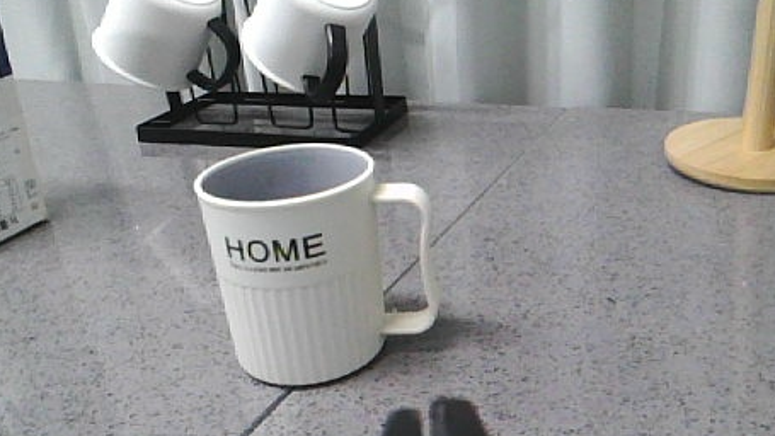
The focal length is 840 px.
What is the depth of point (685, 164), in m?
0.598
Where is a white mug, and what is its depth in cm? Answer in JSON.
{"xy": [162, 14], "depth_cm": 68.0}
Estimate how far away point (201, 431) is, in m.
0.374
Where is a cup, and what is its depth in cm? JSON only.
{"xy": [287, 210], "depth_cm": 35.5}
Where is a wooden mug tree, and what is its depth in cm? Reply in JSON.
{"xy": [757, 150], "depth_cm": 60.7}
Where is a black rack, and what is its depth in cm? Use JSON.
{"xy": [227, 116], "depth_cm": 80.4}
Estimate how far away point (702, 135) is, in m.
0.647
